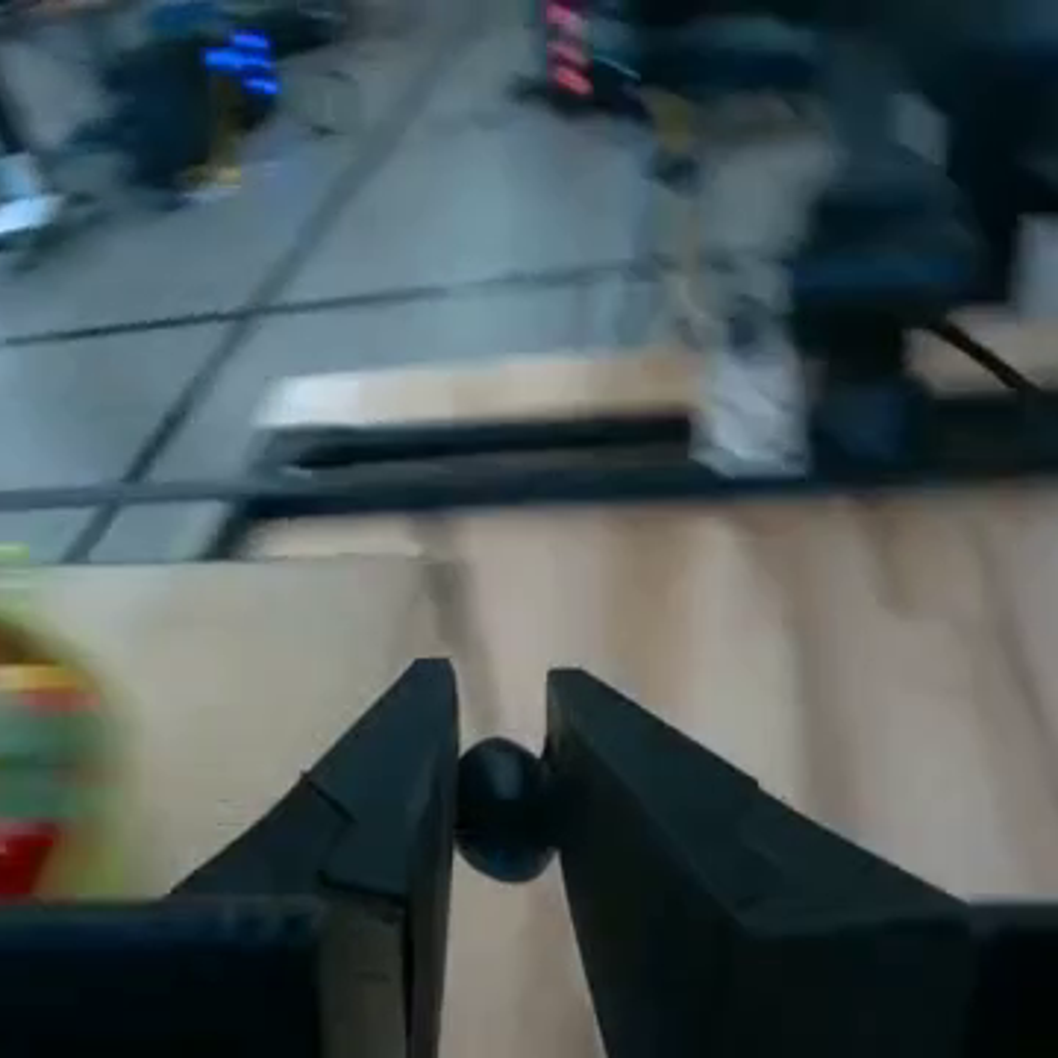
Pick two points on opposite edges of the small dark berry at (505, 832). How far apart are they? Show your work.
Real size ≈ 1.5 cm
Opposite edges: (505, 739), (505, 883)
Apparent size = 883 - 739 = 144 px
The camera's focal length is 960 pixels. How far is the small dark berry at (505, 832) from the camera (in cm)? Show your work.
Depth = focal length × real size / apparent size = 960 × 1.5 / 144 = 10.0 cm
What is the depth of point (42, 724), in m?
0.191
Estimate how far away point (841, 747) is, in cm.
39.4
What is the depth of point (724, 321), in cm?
63.7
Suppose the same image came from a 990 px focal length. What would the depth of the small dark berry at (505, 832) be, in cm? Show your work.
Depth = focal length × real size / apparent size = 990 × 1.5 / 144 = 10.3 cm
